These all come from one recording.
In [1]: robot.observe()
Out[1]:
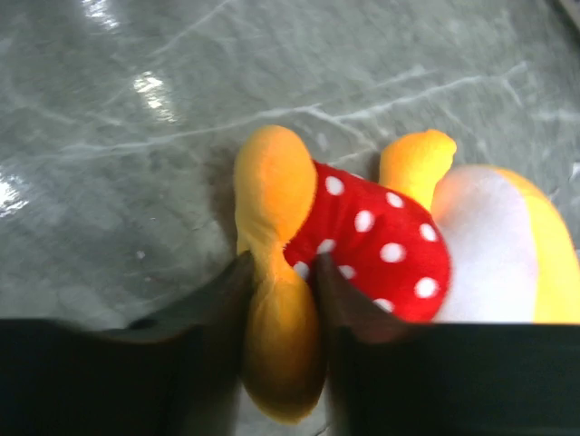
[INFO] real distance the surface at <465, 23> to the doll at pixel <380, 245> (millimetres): 158
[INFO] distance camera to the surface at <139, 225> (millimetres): 146
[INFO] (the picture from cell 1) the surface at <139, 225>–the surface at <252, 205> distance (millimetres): 54
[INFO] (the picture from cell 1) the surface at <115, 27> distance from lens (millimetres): 131
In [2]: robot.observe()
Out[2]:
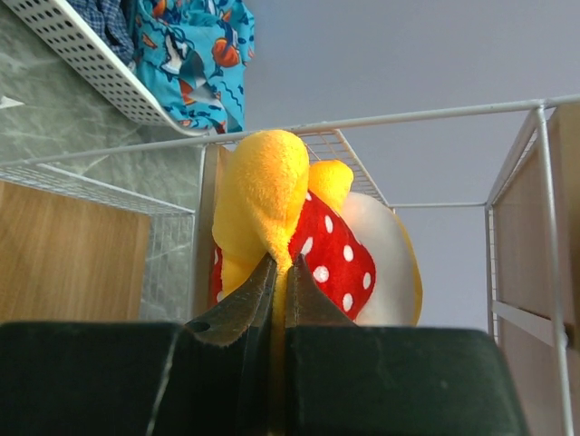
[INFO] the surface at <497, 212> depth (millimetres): 291
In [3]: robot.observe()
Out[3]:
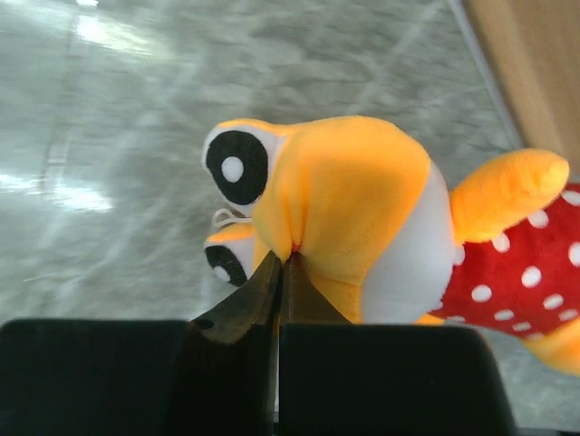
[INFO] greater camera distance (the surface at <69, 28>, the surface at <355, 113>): surface at <355, 113>
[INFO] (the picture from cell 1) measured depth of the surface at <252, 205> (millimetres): 125
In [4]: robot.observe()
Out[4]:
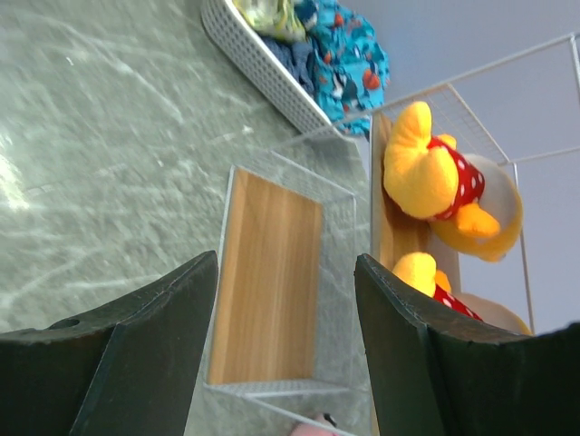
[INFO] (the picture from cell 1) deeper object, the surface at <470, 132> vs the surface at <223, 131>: surface at <470, 132>
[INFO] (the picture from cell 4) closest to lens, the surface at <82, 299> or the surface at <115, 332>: surface at <115, 332>
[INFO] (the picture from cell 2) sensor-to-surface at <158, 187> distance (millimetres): 494
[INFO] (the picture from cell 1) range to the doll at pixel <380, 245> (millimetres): 139
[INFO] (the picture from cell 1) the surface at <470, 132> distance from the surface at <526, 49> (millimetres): 74
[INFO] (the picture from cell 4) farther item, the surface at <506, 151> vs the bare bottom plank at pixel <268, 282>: surface at <506, 151>
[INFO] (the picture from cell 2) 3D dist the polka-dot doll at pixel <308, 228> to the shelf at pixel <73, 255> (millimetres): 321
